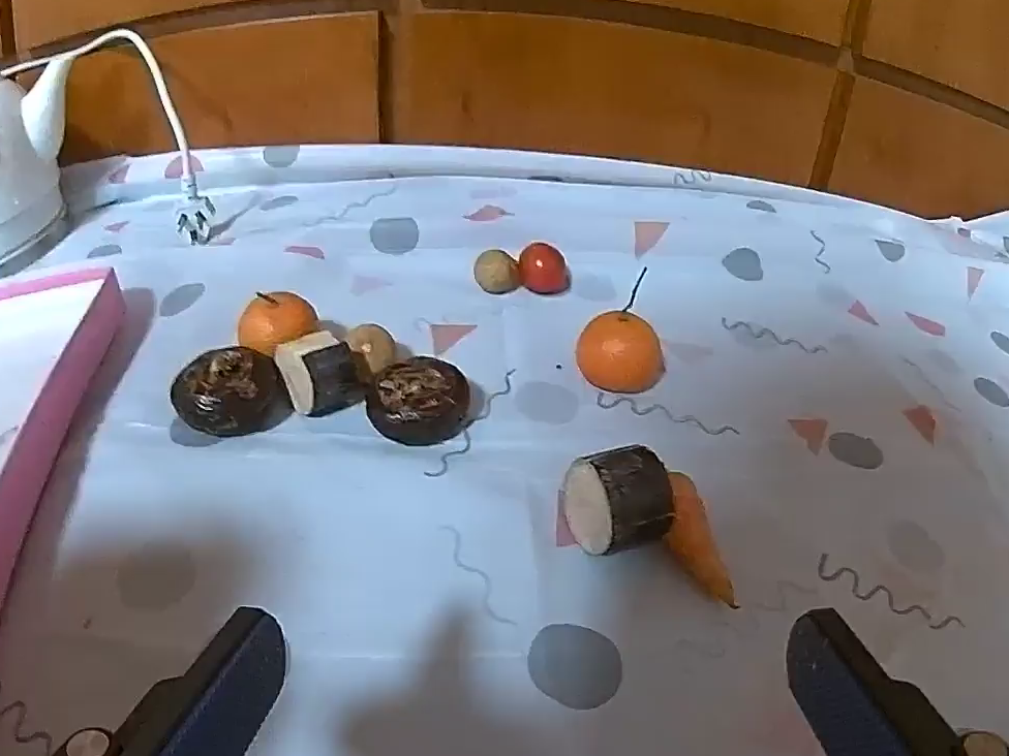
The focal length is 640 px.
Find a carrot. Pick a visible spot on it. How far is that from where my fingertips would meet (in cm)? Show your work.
Where the fingertips would meet: pixel (540, 600), depth ≈ 12.9 cm
Carrot: pixel (689, 536), depth ≈ 22.5 cm
Ahead = object depth − fingertip depth = 22.5 − 12.9 = 9.6 cm
Right of the fingertips ≈ 5.5 cm
Down from the fingertips ≈ 0.4 cm
Straight-line distance = √(ahead² + right² + down²) = √(9.6² + 5.5² + 0.4²) = 11.1 cm
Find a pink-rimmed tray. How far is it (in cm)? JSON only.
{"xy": [33, 341], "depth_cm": 28.7}
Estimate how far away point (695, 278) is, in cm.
40.5
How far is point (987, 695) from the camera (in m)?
0.181
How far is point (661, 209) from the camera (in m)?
0.485
